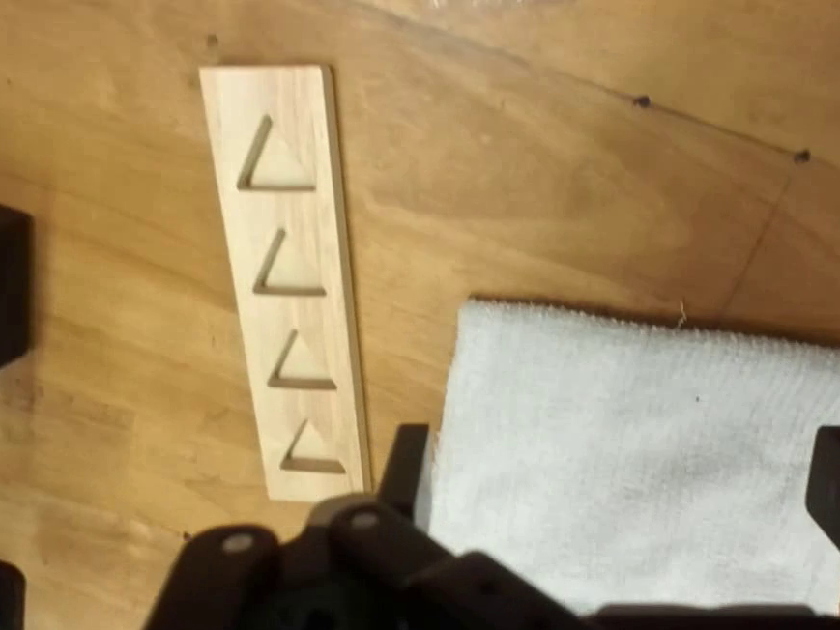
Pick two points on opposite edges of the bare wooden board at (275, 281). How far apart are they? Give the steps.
True span ≈ 5.7 cm
Opposite edges: (234, 288), (349, 270)
Span in the image = √((349 - 234)² + (288 - 270)²) = 116 px
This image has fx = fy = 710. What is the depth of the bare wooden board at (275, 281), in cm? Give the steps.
Depth = focal length × true span / span in the image = 710 × 5.7 / 116 = 34.9 cm
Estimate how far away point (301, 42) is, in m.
0.296
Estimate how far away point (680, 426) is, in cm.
32.9
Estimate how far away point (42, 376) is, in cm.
38.6
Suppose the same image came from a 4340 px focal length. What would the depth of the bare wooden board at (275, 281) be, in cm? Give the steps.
Depth = focal length × true span / span in the image = 4340 × 5.7 / 116 = 213.3 cm
